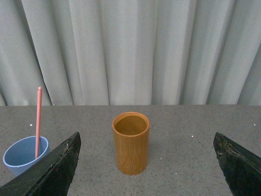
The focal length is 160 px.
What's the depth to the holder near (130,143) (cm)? I'd estimate 32.8 centimeters.
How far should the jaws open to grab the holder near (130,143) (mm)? 76 millimeters
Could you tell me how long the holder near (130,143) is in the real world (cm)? It comes to about 15.0 centimeters.
